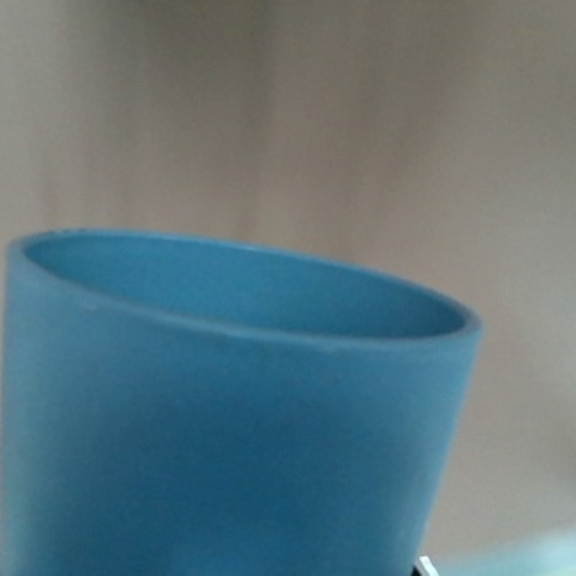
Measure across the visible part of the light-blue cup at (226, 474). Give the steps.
Physical size: about 6.7 cm
Endpoints: (0, 469), (437, 479)
Apparent size = sqrt((437 - 0)^2 + (479 - 469)^2) = 437 px
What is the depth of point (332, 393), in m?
0.09
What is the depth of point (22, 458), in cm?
9.8
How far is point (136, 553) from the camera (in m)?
0.09
